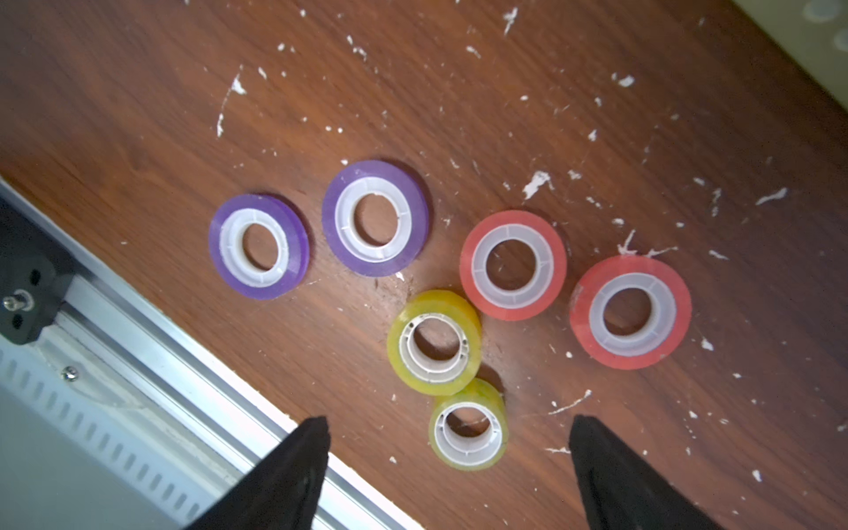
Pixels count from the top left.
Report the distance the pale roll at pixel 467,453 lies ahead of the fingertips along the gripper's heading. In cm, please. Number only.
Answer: 4
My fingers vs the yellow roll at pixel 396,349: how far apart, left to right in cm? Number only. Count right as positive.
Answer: -3
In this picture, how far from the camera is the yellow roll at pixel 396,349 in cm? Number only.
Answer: 16
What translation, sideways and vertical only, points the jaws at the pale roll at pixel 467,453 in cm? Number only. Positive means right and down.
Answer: [+1, +7]
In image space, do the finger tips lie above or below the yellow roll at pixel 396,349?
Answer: below
